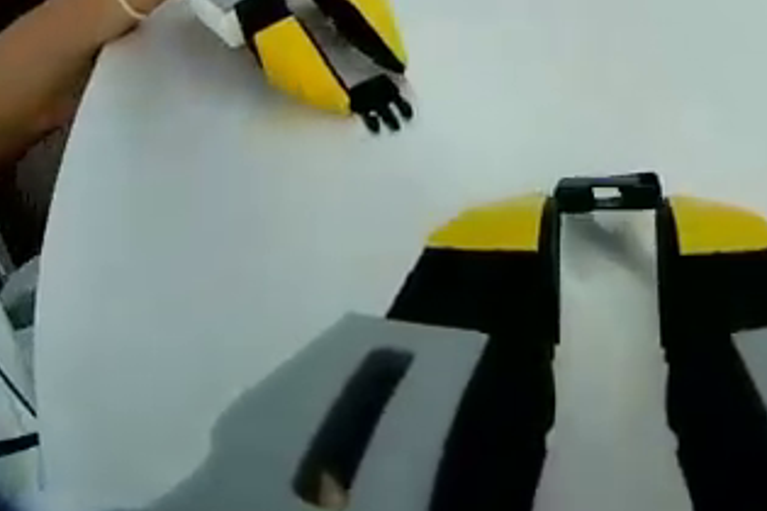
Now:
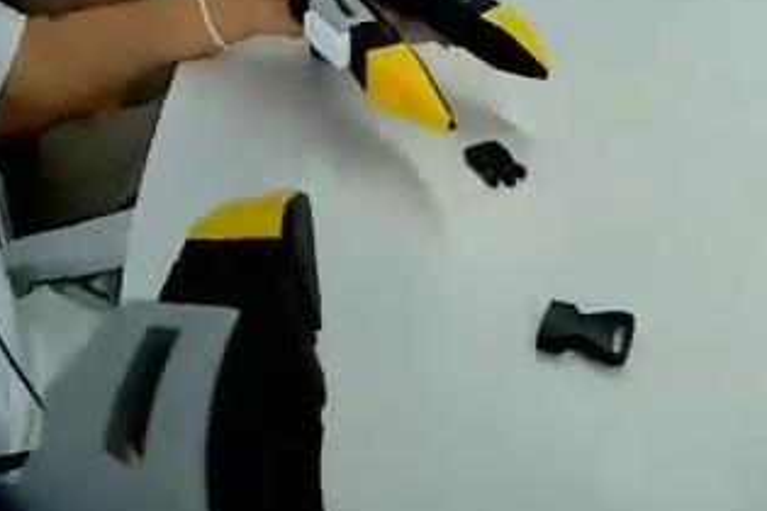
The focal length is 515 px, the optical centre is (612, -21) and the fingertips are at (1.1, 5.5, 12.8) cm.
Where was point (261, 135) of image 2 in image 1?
[180, 110]
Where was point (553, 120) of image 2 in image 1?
[457, 39]
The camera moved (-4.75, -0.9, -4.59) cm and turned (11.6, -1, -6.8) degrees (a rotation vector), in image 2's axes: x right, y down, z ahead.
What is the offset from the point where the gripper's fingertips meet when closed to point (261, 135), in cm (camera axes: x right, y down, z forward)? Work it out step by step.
Same point in image 1: (180, 110)
Lens distortion: too large to triangulate
Depth by eye ≈ 21.7 cm
Right of the camera ≈ -18.5 cm
Down from the camera ≈ 8.2 cm
From the fingertips = (right, down, depth) − fingertips = (-18.5, 8.2, 21.7) − (1.1, 5.5, 12.8) = (-19.6, 2.7, 8.9) cm
Between the fingers? no
